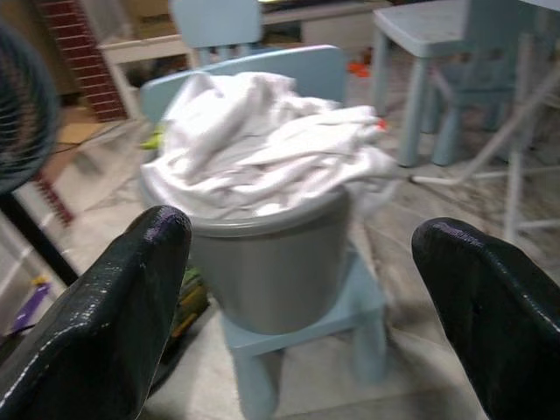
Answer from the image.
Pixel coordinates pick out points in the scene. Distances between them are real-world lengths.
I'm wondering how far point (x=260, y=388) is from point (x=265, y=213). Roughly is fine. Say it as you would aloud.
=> Five hundred twenty-four millimetres.
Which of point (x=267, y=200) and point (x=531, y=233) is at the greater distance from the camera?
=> Point (x=531, y=233).
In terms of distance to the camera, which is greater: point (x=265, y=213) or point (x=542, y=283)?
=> Point (x=265, y=213).
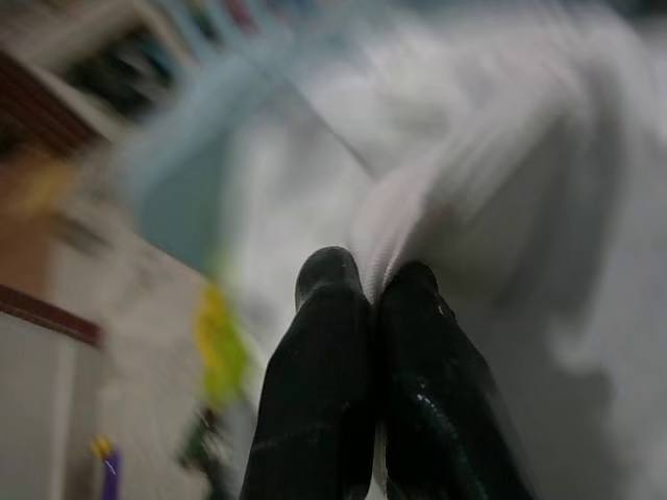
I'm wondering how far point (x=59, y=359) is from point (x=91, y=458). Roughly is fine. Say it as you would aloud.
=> Two hundred thirty-two millimetres.
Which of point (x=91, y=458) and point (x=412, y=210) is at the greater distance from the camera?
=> Point (x=91, y=458).
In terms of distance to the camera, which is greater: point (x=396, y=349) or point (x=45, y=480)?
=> Point (x=45, y=480).
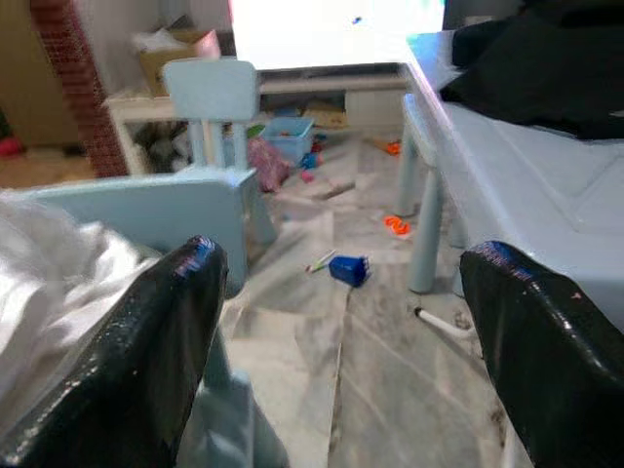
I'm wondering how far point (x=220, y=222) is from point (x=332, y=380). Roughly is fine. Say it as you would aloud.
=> Six hundred forty-six millimetres.
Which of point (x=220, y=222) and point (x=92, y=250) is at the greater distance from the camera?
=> Point (x=220, y=222).
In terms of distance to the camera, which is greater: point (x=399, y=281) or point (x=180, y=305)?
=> Point (x=399, y=281).
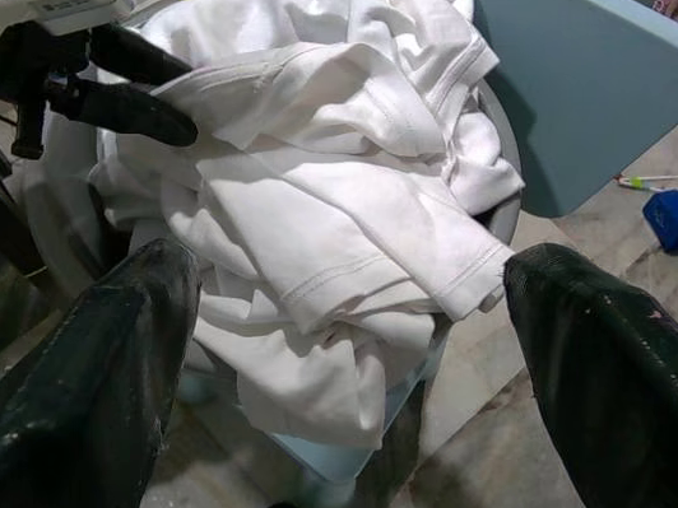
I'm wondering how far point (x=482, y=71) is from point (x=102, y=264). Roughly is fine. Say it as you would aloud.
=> Two hundred ninety-five millimetres.
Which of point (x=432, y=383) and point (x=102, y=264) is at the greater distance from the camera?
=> Point (x=432, y=383).
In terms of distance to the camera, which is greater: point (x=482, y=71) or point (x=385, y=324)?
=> Point (x=482, y=71).
